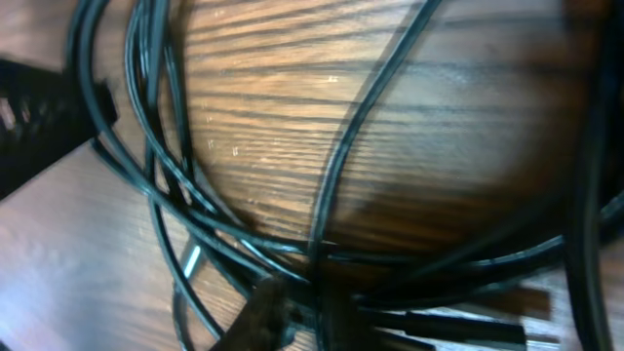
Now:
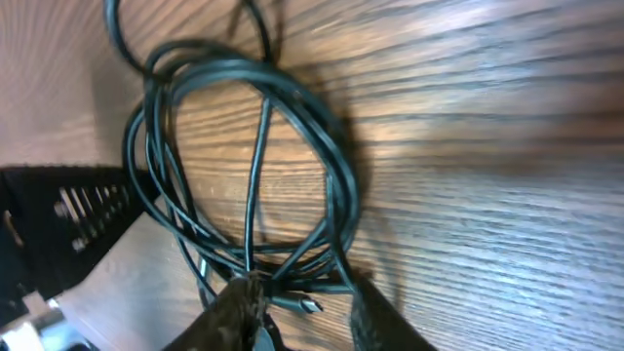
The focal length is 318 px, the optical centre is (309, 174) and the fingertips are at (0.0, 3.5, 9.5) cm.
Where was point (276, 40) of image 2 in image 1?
out of view
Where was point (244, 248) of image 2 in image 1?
[283, 243]
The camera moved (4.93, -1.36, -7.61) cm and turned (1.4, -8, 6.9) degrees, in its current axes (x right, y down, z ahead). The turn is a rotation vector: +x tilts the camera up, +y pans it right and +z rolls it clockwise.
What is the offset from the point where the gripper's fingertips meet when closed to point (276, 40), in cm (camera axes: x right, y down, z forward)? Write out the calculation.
Match in image 1: out of view, so can't triangulate
Estimated depth ≈ 13.2 cm
Right of the camera = (x − centre x) × depth / focal length = (276 − 309) × 13.2 / 318 = -1.4 cm
Down from the camera = (y − centre y) × depth / focal length = (40 − 174) × 13.2 / 318 = -5.6 cm
Offset = (right, down, depth) − fingertips = (-1.4, -5.6, 13.2) − (0.0, 3.5, 9.5) = (-1.4, -9.1, 3.7) cm
Would the fingertips close on that exact spot? no
